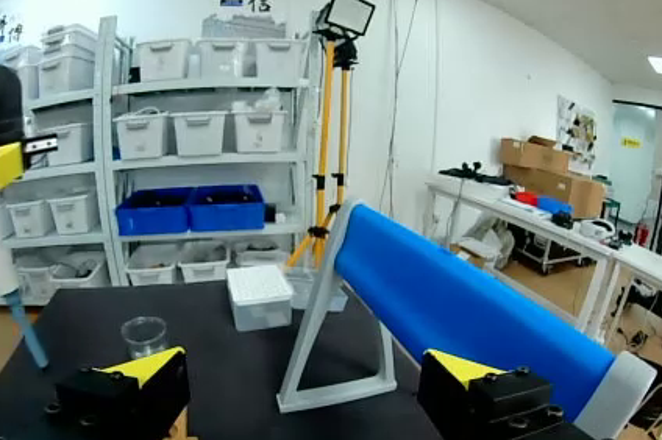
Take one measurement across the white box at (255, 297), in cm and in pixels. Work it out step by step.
Real span: about 10.7 cm
Opposite edges: (231, 301), (293, 292)
Apparent span = sqrt((293 - 231)^2 + (301 - 292)^2) = 63 px
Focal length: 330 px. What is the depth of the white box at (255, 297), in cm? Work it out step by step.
Depth = focal length * real span / apparent span = 330 * 10.7 / 63 = 56.0 cm
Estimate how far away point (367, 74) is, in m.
2.29
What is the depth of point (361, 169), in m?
2.51
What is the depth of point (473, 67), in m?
2.50
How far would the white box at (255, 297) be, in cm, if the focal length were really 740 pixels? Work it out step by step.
Depth = focal length * real span / apparent span = 740 * 10.7 / 63 = 125.7 cm
